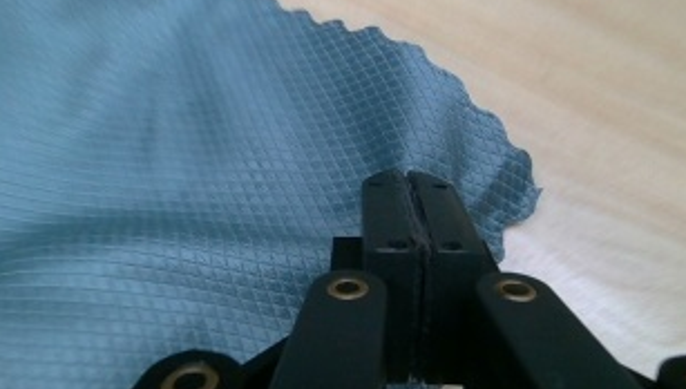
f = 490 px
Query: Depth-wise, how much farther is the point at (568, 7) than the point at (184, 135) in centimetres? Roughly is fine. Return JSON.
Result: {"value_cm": 4}
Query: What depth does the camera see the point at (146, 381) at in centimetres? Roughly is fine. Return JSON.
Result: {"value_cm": 6}
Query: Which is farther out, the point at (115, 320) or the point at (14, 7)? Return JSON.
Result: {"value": "point at (14, 7)"}
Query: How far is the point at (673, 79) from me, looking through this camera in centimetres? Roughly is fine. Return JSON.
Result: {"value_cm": 14}
